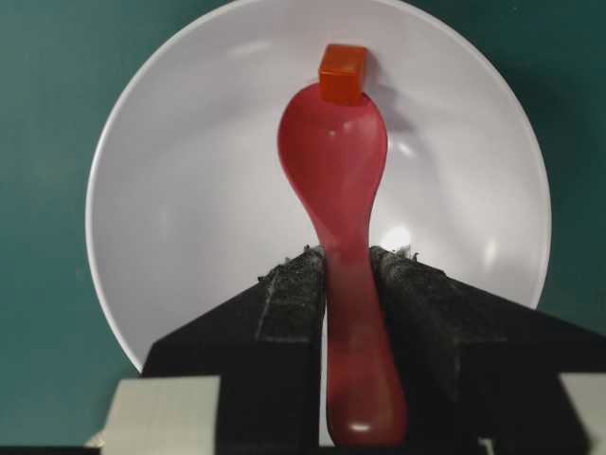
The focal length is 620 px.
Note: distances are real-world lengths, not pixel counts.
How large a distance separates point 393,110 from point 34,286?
181 millimetres

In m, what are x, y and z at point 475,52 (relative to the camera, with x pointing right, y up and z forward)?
(0.053, 0.055, 0.184)

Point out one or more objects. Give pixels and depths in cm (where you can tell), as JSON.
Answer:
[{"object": "pink spoon", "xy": [335, 180]}, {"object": "small red block", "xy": [342, 75]}, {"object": "white bowl", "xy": [180, 217], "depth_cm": 23.8}]

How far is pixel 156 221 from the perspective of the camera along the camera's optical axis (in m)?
0.229

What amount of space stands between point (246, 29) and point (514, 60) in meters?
0.111

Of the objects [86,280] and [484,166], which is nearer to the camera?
[484,166]

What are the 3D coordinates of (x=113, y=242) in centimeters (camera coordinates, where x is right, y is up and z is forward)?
(-6.4, -0.2, 21.2)

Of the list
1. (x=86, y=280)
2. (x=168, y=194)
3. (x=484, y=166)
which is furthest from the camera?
(x=86, y=280)

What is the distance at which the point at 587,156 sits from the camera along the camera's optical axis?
24.4 cm

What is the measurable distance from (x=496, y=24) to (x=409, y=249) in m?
0.097

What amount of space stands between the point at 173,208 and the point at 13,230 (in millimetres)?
97

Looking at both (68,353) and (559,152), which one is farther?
(68,353)

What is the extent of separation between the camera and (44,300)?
0.285m

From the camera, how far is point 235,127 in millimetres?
241

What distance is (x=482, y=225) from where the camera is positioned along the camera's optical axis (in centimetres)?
21.5

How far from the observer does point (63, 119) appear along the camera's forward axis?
276 millimetres

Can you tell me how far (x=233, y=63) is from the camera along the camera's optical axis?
21.9 centimetres

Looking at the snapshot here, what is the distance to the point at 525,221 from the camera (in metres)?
0.194
